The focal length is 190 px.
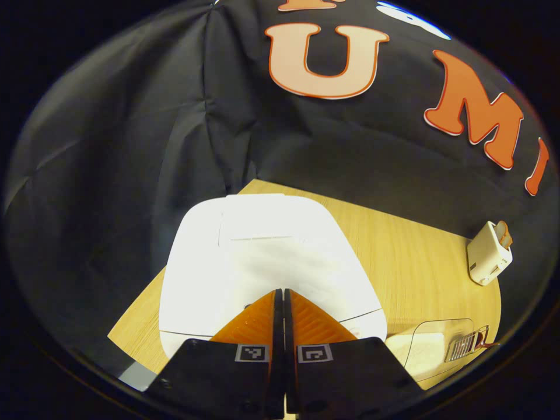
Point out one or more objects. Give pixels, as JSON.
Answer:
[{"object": "white rice cooker", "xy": [263, 256]}]

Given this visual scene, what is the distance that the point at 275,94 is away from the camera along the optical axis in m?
0.452

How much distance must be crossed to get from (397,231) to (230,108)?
739 millimetres

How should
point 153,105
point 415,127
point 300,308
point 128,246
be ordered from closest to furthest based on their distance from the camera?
point 300,308, point 415,127, point 153,105, point 128,246

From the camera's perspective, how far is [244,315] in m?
0.104

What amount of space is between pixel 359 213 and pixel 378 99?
1.364 feet

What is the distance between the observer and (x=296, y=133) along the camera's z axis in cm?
51.3

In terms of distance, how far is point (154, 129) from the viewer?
1.434 feet

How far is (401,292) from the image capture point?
346 millimetres

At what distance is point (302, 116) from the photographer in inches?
17.98

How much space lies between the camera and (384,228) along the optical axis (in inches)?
21.06

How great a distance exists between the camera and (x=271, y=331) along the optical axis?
8.6 cm

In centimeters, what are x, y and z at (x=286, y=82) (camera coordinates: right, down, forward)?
(1.6, -39.6, 39.6)

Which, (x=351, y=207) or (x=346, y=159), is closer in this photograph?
(x=346, y=159)

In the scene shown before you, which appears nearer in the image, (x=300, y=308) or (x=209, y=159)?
(x=300, y=308)

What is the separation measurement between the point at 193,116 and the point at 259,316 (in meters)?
0.664

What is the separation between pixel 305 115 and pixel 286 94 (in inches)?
3.61

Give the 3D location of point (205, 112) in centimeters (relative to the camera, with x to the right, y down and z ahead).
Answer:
(-26.2, -39.2, 53.5)
